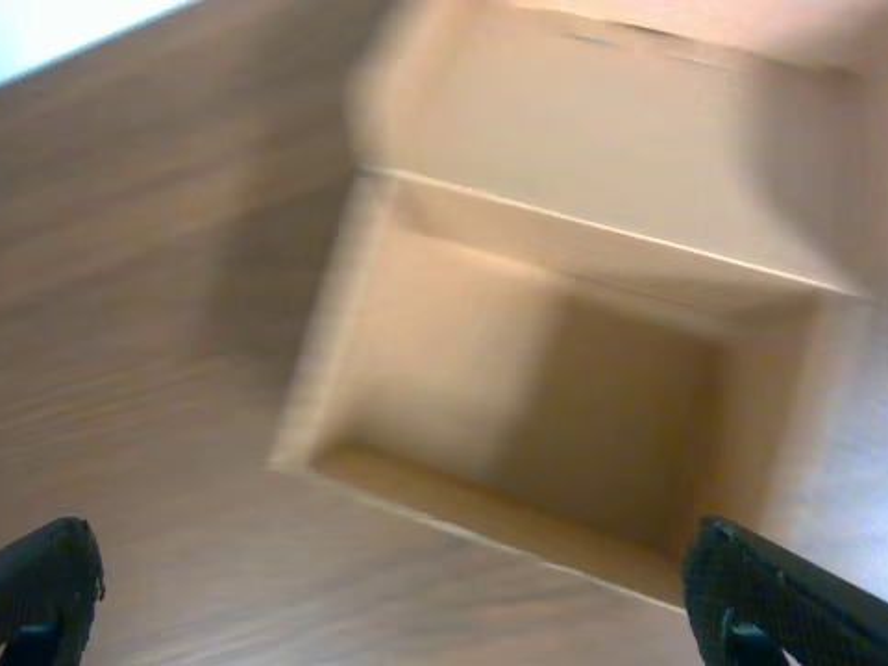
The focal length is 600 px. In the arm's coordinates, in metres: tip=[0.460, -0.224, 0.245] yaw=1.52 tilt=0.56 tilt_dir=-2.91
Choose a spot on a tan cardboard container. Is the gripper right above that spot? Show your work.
Tan cardboard container: at (579, 339)
Going straight down, the gripper lands at: (473, 429)
Gap right in the picture ≈ 0.059 m
Gap up in the picture ≈ 0.050 m
Picture right, in the arm's axes = (cos(yaw), sin(yaw)) = (cos(1.52), sin(1.52)) = (0.051, 0.999)
Picture up, in the arm's axes = (-sin(yaw), cos(yaw)) = (-0.999, 0.051)
Move = gap right * picture right + gap up * picture up = 0.059 * (0.051, 0.999) + 0.050 * (-0.999, 0.051) = (-0.047, 0.061) m
Goal = tip + move = (0.460, -0.224) + (-0.047, 0.061) = (0.413, -0.163) m
Distance to move = sqrt((-0.047)^2 + 0.061^2) = 0.077 m
Lined up (within 0.02 m)? 0.077 >= 0.02, so no
